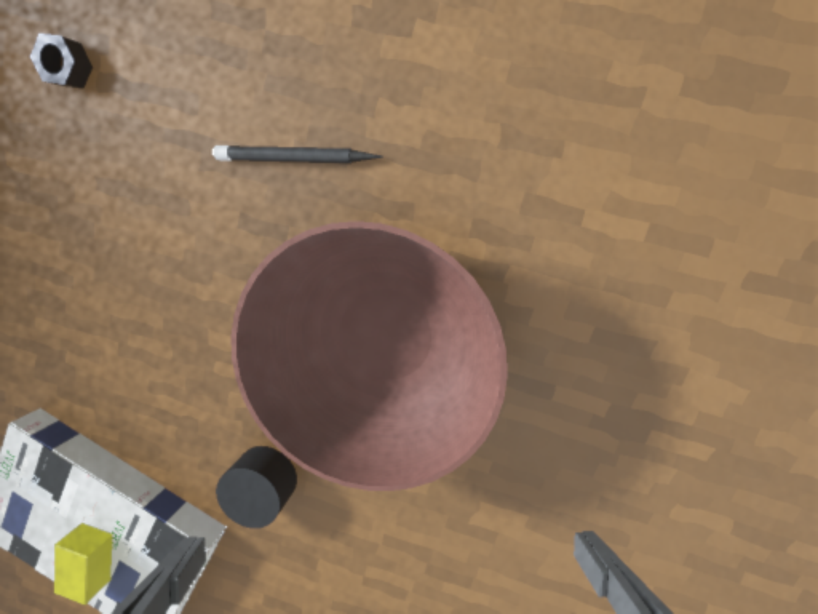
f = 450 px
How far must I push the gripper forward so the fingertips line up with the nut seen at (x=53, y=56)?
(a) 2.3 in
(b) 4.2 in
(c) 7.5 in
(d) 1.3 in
c
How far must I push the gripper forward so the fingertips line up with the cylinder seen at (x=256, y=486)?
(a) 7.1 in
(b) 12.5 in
a
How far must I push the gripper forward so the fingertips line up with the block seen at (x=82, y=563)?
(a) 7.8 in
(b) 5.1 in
a
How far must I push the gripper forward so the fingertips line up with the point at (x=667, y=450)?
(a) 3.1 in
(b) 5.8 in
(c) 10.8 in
b
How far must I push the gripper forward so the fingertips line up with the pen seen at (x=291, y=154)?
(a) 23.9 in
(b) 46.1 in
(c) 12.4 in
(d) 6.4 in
d
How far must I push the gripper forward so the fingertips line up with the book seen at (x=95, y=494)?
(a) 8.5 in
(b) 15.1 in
a
